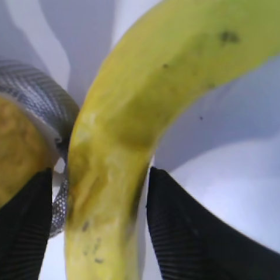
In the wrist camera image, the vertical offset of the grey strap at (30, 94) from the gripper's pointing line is 1.3 inches up.
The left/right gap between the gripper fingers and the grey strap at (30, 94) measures 1.2 inches left.
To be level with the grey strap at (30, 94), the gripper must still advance 1.1 inches.
